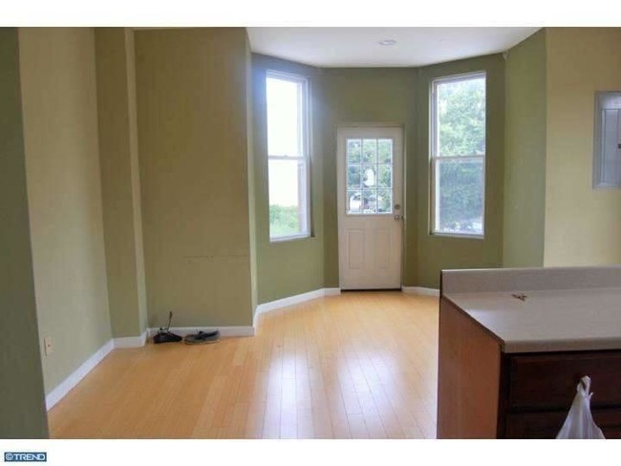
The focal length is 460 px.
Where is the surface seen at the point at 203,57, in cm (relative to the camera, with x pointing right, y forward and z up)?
(-89, 381, 145)

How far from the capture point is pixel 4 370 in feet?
4.66

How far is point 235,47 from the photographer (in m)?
3.82

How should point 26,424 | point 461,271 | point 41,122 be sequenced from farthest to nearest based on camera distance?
point 41,122 > point 461,271 > point 26,424

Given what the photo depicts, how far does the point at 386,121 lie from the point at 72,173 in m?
3.53

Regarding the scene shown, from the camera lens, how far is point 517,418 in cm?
132

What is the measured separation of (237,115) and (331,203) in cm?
195

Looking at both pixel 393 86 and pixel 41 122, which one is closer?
pixel 41 122

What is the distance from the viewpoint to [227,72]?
383cm

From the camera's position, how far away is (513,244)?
15.4 feet

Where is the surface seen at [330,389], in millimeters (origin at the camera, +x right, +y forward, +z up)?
(124, 2930, -993)

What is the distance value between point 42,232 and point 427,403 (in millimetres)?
2490

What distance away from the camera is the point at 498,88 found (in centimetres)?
480

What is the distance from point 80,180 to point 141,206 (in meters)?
0.64

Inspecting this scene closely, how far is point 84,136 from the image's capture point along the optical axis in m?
3.34

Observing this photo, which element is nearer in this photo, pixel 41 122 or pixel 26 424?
pixel 26 424

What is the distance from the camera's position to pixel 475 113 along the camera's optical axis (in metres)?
5.02

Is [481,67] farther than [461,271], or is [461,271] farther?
[481,67]

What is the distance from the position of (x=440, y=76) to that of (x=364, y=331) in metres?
3.02

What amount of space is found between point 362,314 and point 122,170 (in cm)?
263

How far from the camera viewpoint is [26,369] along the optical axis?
146 centimetres

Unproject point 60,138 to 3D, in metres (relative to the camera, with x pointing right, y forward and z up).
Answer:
(-1.61, 2.97, 0.61)

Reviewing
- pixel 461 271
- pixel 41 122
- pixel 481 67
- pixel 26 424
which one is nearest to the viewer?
pixel 26 424
